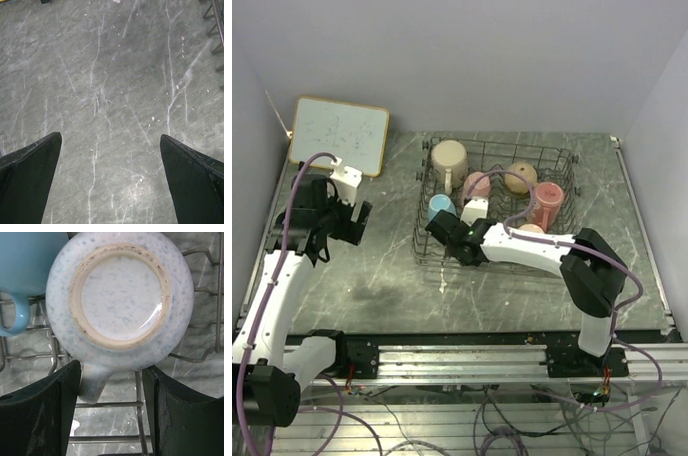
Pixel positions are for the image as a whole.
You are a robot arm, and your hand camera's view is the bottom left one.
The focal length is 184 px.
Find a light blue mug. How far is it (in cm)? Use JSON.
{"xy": [8, 260], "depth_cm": 10.0}
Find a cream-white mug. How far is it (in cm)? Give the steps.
Pixel: (119, 292)
Endpoints: (53, 331), (190, 276)
Size in pixels = √((190 − 53)² + (331 − 276)²) = 148 px
Real size ≈ 8.9 cm
Depth = focal length × real size ÷ size in pixels = 184 × 8.9 ÷ 148 = 11.1 cm
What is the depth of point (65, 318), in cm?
10.8
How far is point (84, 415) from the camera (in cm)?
21.1
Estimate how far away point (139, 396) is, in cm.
20.6
